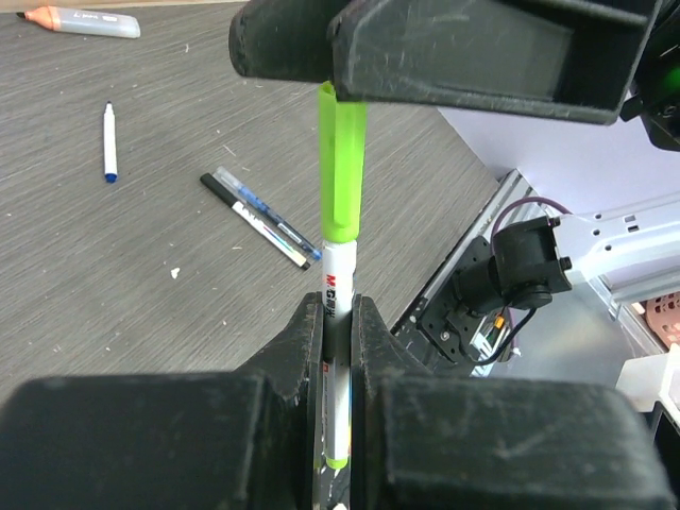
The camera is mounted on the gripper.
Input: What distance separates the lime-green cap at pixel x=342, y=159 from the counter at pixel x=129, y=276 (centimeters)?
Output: 31.3
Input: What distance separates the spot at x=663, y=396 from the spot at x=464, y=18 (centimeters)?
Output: 67.8
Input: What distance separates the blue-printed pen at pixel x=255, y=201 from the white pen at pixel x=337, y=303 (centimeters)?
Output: 33.0
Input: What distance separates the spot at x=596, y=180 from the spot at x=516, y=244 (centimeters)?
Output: 34.6
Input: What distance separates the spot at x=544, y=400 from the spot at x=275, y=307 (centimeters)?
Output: 38.6
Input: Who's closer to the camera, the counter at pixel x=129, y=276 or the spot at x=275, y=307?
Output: counter at pixel x=129, y=276
